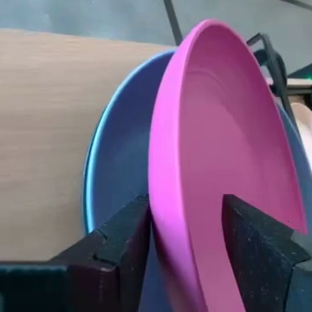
**Measure how far the spot at column 209, row 135 and the spot at column 52, row 60 are from each other. In mm, please. Number only.**
106

**Guess how far the spot at column 223, row 209 is from the lens. In mm, please. Number only.**
101

**Roughly how far is the spot at column 214, row 48 from the spot at column 223, row 209 in the actual scene? In mm, please. Number only.**
104

**Depth order question: does the spot at column 209, row 135 come after the spot at column 137, row 86 going away from the camera? (yes/no)**
yes

**If you measured from the camera, would the spot at column 214, row 48 or the spot at column 231, row 248 be closer?**
spot at column 231, row 248

**need distance the spot at column 231, row 248 to the spot at column 80, row 139
In mm, please. Number only.**
108

